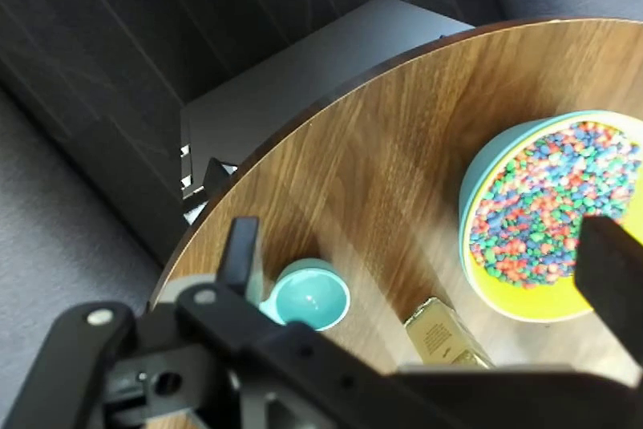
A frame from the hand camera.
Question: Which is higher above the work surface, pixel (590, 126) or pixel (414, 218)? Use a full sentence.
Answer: The one that's higher is pixel (590, 126).

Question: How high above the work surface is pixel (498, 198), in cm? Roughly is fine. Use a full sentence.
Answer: Measured up from the work surface, pixel (498, 198) is at 5 centimetres.

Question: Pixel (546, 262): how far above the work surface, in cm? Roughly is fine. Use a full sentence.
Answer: Pixel (546, 262) is 5 centimetres above the work surface.

